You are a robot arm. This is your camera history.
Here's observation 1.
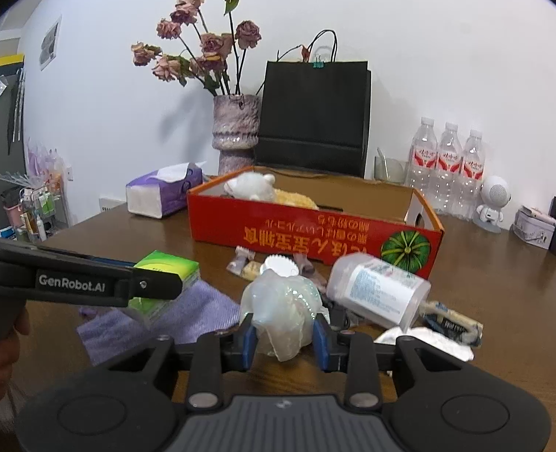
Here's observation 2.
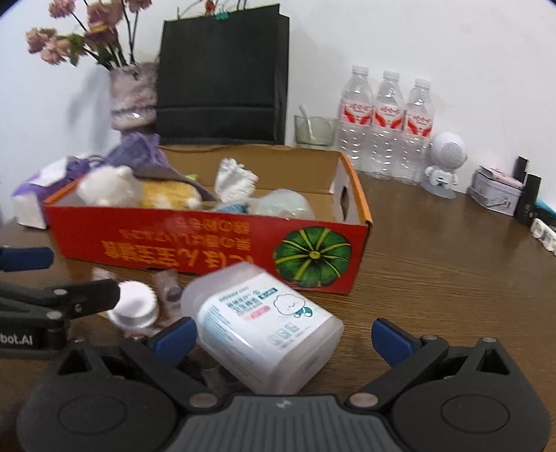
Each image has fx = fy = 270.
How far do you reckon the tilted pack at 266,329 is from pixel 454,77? 0.606 m.
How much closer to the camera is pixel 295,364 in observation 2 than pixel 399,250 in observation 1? 0.172 m.
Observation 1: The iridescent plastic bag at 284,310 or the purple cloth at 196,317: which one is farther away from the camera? The purple cloth.
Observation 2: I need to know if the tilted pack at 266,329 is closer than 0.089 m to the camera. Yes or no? No.
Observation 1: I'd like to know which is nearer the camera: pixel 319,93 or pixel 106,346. Pixel 106,346.
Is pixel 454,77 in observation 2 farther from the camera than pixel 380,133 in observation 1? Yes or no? No.
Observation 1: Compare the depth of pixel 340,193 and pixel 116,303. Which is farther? Pixel 340,193.
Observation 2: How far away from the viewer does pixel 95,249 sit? 0.232 m.
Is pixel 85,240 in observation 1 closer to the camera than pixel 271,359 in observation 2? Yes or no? No.
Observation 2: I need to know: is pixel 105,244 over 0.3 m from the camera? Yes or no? No.
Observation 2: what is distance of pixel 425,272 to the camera 0.259 m.
